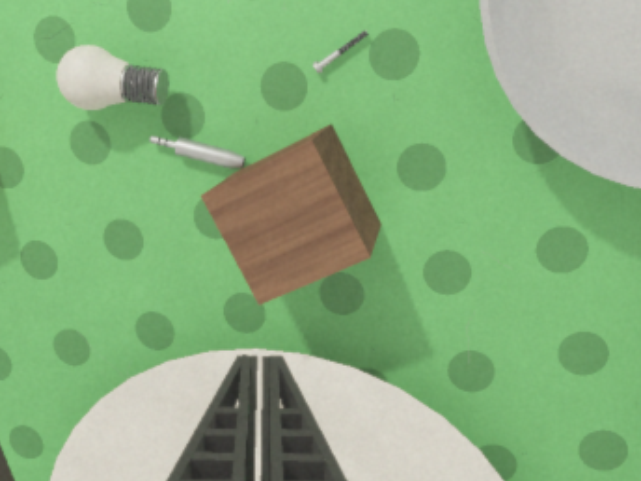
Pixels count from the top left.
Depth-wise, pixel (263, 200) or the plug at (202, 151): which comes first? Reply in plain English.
Of pixel (263, 200) and the plug at (202, 151), the shallower in depth is pixel (263, 200).
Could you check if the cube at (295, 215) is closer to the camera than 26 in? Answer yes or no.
Yes.
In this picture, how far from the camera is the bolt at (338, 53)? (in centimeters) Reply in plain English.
The bolt at (338, 53) sits 31.0 cm from the camera.
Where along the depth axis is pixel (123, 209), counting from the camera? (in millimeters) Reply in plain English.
From where the picture was taken, pixel (123, 209) is about 352 mm away.
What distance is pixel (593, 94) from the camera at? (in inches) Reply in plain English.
From where the picture was taken, pixel (593, 94) is about 11.5 in away.
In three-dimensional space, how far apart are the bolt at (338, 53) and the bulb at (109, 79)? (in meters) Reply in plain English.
The vector from the bolt at (338, 53) to the bulb at (109, 79) has a length of 0.101 m.
